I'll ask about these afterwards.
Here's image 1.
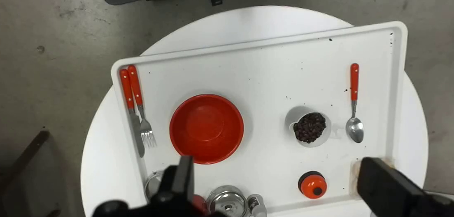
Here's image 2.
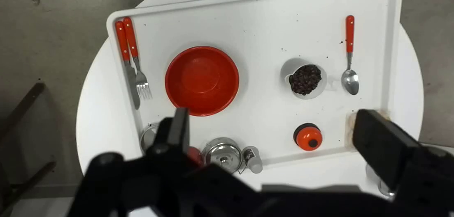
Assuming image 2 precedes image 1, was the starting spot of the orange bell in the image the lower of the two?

No.

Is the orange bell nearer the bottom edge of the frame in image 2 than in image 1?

No.

